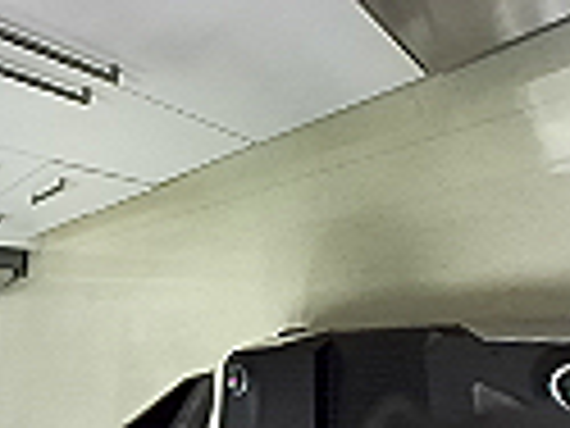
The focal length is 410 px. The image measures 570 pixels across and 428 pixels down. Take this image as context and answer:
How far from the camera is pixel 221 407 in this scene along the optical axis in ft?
2.706

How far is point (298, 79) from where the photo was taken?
83.7cm

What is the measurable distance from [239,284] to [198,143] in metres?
0.428

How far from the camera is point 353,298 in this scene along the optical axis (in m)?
0.970

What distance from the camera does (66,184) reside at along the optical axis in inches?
53.60

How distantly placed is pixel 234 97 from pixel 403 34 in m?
0.365

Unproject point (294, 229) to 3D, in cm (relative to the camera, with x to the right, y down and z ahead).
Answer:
(2.5, 4.3, 112.2)

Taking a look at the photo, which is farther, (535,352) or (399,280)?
(399,280)

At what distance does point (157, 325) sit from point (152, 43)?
1.035 meters

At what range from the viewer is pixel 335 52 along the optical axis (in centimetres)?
76.3

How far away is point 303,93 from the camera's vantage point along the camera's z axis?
885mm

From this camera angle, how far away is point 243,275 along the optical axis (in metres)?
1.213

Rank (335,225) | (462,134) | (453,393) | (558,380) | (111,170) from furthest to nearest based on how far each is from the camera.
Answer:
(111,170) → (335,225) → (462,134) → (453,393) → (558,380)

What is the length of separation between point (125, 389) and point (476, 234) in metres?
1.327

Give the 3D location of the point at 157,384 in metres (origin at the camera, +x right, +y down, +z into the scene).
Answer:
(-0.433, 0.582, 1.396)

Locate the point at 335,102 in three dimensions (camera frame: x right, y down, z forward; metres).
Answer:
(0.113, -0.252, 0.930)

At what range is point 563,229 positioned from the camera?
0.745 meters

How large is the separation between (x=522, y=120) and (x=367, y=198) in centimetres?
35.5

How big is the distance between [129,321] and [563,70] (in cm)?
152.1

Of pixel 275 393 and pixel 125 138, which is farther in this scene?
pixel 125 138

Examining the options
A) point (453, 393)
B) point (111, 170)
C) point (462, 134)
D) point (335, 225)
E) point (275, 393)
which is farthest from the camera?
point (111, 170)

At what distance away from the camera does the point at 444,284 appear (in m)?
0.852

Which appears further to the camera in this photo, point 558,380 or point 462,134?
point 462,134
